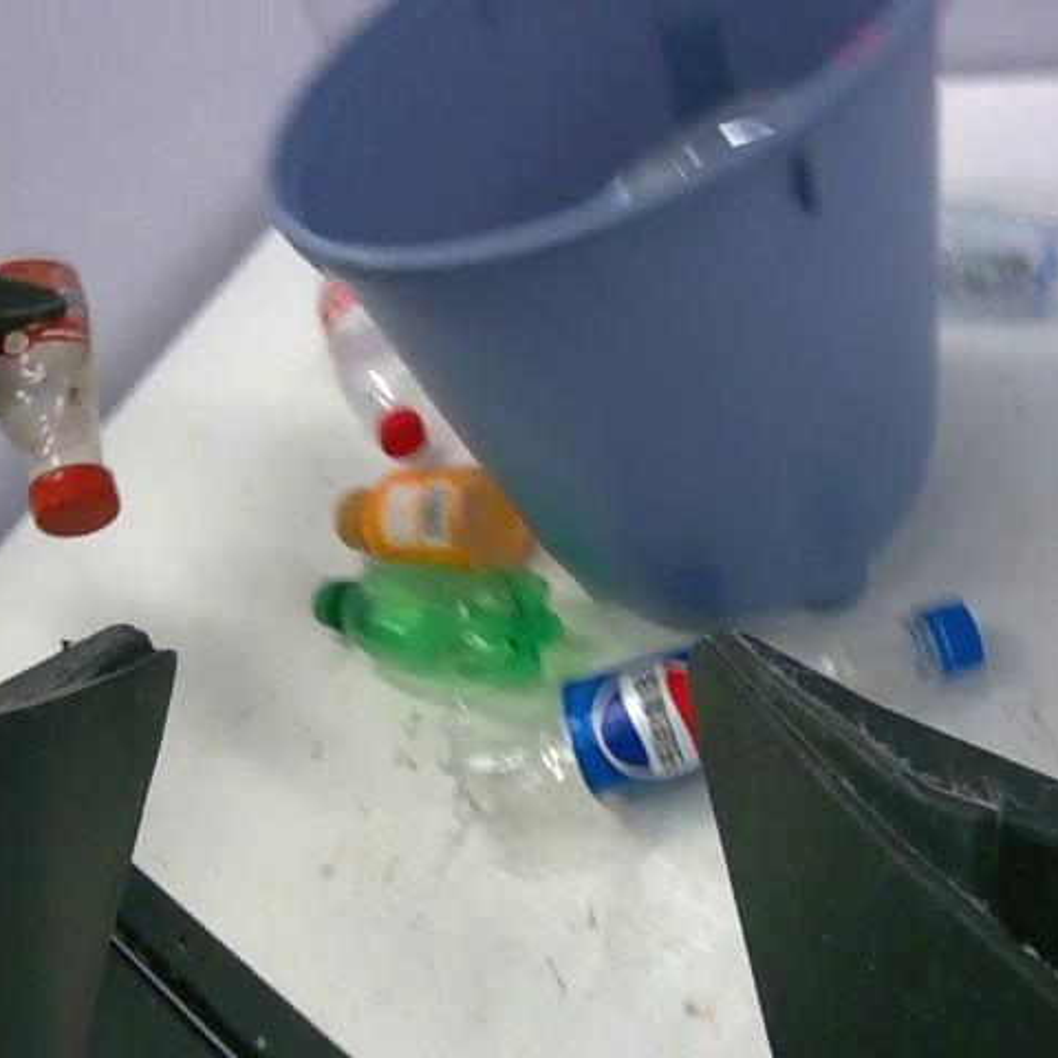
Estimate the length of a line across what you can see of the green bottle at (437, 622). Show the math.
True size ≈ 5.9 cm
Edge pixels: (434, 679), (440, 567)
Size in the image = sqrt((440 - 434)^2 + (679 - 567)^2) = 112 px
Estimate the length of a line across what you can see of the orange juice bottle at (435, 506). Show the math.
True size ≈ 5.2 cm
Edge pixels: (435, 468), (435, 563)
Size in the image = 563 - 468 = 95 px
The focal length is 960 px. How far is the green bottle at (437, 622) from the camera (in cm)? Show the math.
Distance from the camera = focal length * true size / size in the image = 960 * 5.9 / 112 = 50.6 cm
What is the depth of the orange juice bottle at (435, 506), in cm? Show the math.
Distance from the camera = focal length * true size / size in the image = 960 * 5.2 / 95 = 52.5 cm
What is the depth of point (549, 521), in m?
0.427
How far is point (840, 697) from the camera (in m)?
0.110
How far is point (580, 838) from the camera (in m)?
0.446
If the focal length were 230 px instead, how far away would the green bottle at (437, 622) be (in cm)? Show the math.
Distance from the camera = focal length * true size / size in the image = 230 * 5.9 / 112 = 12.1 cm
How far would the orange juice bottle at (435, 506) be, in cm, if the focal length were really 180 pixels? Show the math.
Distance from the camera = focal length * true size / size in the image = 180 * 5.2 / 95 = 9.9 cm
